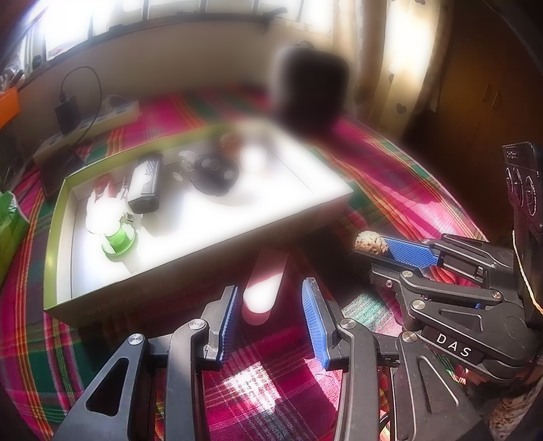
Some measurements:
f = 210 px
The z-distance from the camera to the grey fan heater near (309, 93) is 24.2 centimetres.
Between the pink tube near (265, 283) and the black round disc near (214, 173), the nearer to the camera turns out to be the pink tube.
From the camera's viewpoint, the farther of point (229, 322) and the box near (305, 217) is the box near (305, 217).
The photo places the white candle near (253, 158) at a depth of 19.9 centimetres.
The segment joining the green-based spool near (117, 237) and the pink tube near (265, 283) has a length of 11.7 centimetres.
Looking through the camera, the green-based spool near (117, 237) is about 12.9 centimetres away.
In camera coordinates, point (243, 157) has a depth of 20.0 centimetres.
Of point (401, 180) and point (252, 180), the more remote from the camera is point (401, 180).
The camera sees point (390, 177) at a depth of 25.5 centimetres.
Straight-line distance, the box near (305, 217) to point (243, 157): 9.9 centimetres.
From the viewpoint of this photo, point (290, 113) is 26.5 centimetres away.
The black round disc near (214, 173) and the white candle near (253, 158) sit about 4.5 centimetres from each other.
